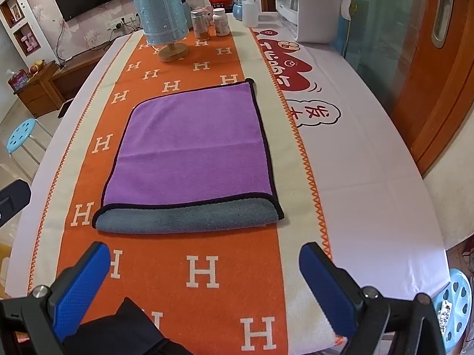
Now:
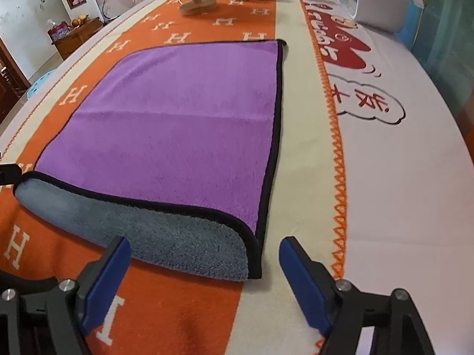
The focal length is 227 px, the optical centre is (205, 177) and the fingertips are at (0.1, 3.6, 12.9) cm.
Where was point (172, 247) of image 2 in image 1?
[239, 216]
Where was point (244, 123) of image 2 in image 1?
[249, 145]
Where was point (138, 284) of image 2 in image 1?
[224, 244]
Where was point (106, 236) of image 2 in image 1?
[197, 224]
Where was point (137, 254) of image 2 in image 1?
[220, 227]
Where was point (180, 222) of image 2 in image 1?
[237, 204]
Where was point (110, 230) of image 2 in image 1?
[198, 220]
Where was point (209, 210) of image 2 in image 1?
[249, 193]
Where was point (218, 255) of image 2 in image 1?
[262, 213]
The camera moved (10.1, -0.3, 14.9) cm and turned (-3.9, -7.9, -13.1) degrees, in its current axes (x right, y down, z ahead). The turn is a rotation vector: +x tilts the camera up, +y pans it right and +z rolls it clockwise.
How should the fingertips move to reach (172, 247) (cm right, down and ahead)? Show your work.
In image 1: (239, 216)
Lens distortion: small
With the camera's turn undone = (239, 216) rotated by (3.9, 7.9, 13.1) degrees = (263, 212)
Disparity in x = 263 - 172 = 91 px
Pixels from centre = 263 - 205 = 58 px
Depth = (focal length * move right - pixels from centre * move ahead) / disparity = (227 * 10.1 - 58 * 14.9) / 91 = (2292.7 - 864.2) / 91 = 1428.5 / 91 = 15.7 cm
Right of the camera ~ -2.3 cm
Down from the camera ~ 5.0 cm
Offset = (right, down, depth) - fingertips = (-2.3, 5.0, 15.7) - (0.1, 3.6, 12.9) = (-2.4, 1.4, 2.8) cm
Between the fingers? no
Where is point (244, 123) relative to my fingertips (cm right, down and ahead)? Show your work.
In image 1: (249, 145)
Lens distortion: small
With the camera's turn undone = (249, 145) rotated by (3.9, 7.9, 13.1) degrees = (291, 143)
Disparity in x = 291 - 244 = 47 px
Pixels from centre = 291 - 205 = 86 px
Depth = (focal length * move right - pixels from centre * move ahead) / disparity = (227 * 10.1 - 86 * 14.9) / 47 = (2292.7 - 1281.4) / 47 = 1011.3 / 47 = 21.5 cm
Right of the camera ~ 3.9 cm
Down from the camera ~ -5.3 cm
Offset = (right, down, depth) - fingertips = (3.9, -5.3, 21.5) - (0.1, 3.6, 12.9) = (3.8, -8.9, 8.6) cm
Between the fingers? no
